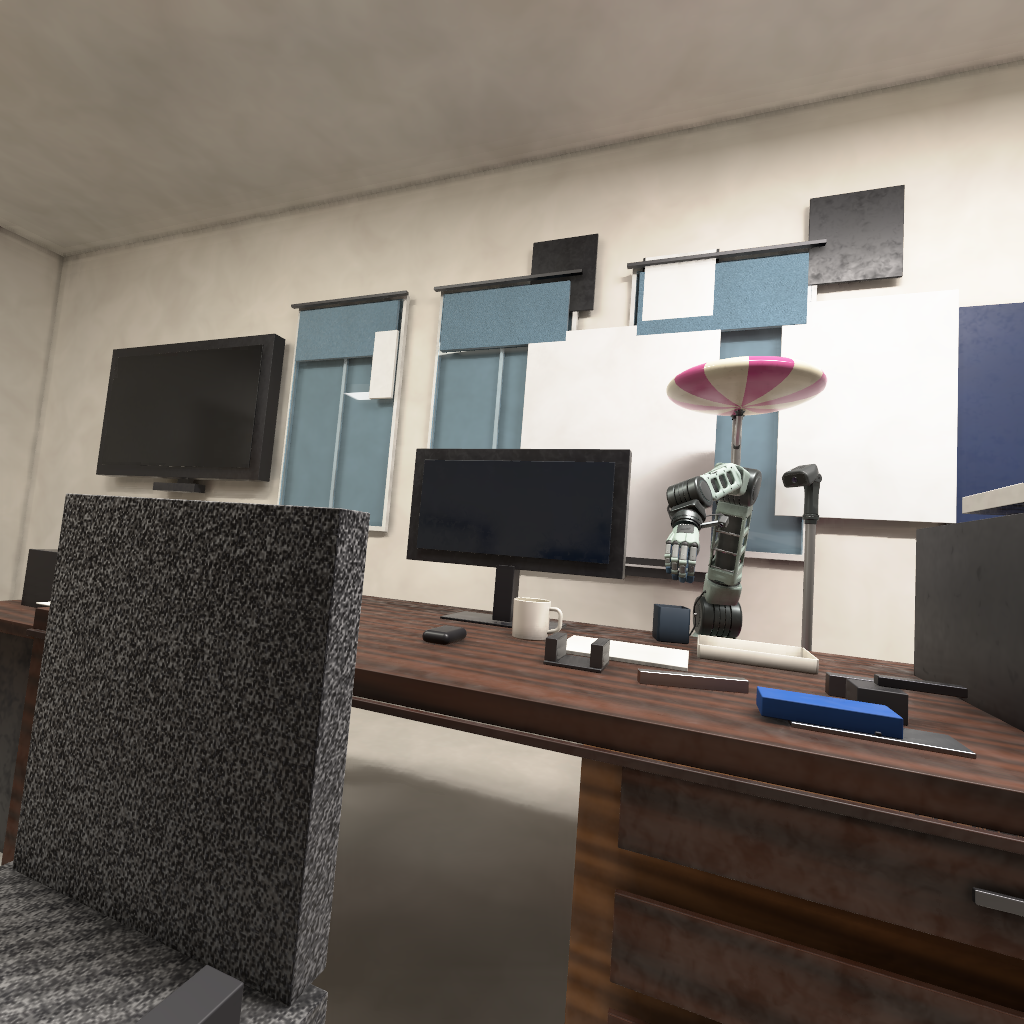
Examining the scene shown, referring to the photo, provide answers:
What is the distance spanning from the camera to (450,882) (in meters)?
1.482

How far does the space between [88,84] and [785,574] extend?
180.92 inches

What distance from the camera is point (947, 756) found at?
676 mm

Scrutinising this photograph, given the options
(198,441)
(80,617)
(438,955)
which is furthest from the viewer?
(198,441)

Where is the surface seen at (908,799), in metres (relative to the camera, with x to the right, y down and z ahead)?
(0.484, 0.351, 0.613)

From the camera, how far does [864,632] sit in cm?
229.8

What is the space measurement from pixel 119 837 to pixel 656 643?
1196 mm

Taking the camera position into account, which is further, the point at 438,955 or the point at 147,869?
the point at 438,955

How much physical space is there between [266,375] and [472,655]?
3.203 meters

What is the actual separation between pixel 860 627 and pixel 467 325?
8.629 ft

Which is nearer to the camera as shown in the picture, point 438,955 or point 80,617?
point 80,617

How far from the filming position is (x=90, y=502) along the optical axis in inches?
25.08

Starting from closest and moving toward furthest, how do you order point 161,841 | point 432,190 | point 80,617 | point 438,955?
1. point 161,841
2. point 80,617
3. point 438,955
4. point 432,190

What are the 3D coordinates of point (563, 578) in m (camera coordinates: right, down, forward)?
(0.287, 0.371, 2.801)

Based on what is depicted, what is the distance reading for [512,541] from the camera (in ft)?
5.122

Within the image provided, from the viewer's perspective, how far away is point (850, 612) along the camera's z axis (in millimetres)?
2324

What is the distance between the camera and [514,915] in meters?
1.369

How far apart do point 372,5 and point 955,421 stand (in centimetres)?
320.7

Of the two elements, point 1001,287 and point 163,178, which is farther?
point 163,178

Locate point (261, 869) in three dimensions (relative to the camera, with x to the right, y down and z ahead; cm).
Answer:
(-24.7, 35.2, 49.5)

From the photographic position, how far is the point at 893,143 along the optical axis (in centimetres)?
244.7

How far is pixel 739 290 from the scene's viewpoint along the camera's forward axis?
256.0cm

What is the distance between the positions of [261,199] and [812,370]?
153.68 inches
